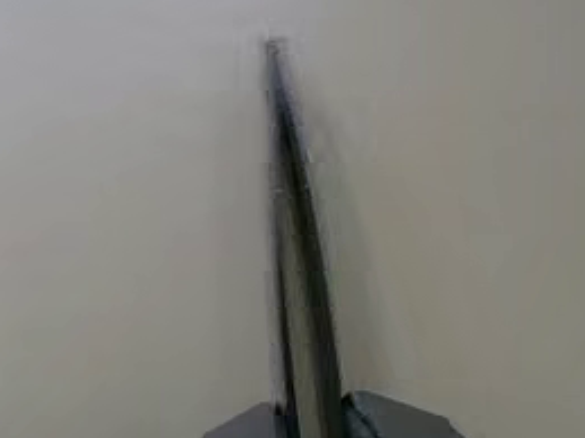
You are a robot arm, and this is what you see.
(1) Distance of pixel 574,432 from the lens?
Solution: 112 mm
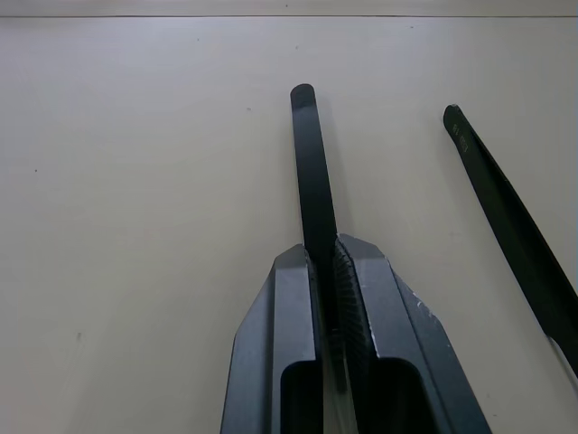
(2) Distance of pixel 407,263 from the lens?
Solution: 115 mm
